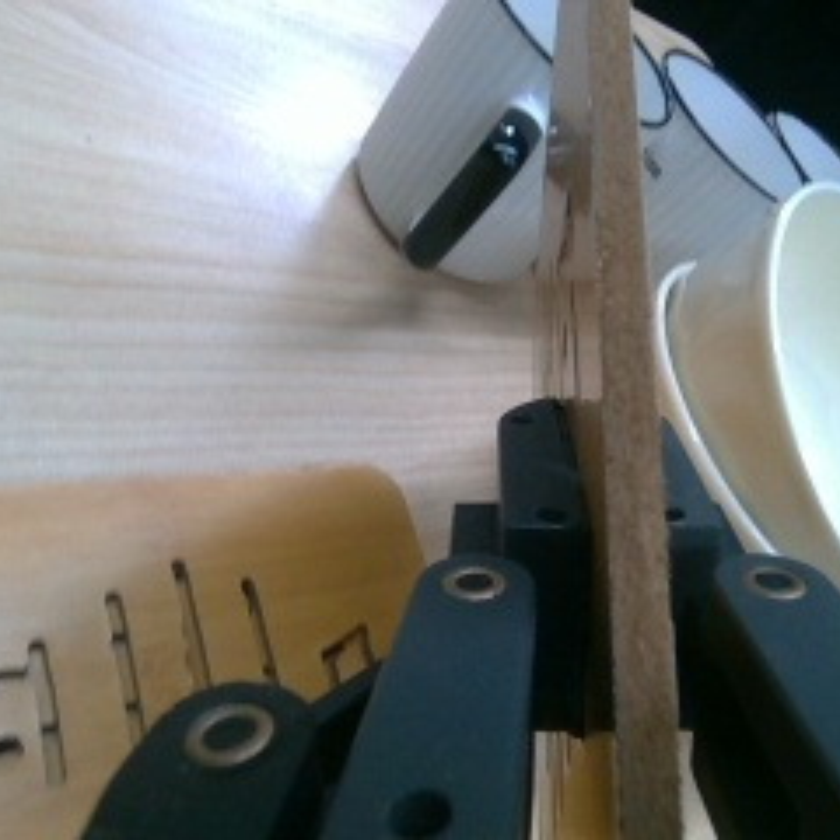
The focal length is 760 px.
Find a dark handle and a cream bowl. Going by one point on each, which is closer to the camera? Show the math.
Dark handle: pixel (509, 145), depth ≈ 22.0 cm
Cream bowl: pixel (757, 358), depth ≈ 16.7 cm
Depths: 16.7 < 22.0
Closer: cream bowl
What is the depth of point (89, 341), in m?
0.200
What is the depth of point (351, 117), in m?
0.321
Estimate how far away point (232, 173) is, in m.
0.262
